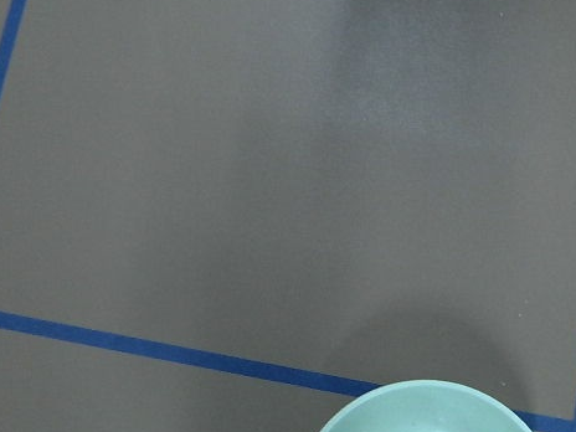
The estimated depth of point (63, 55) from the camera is 38.5 cm.
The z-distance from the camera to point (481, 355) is 33.8 cm.
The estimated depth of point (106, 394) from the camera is 35.7 cm.
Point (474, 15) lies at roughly 36.3 cm from the camera.
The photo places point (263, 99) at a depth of 36.9 cm.
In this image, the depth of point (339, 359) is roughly 34.6 cm.
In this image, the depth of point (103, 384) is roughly 35.8 cm.
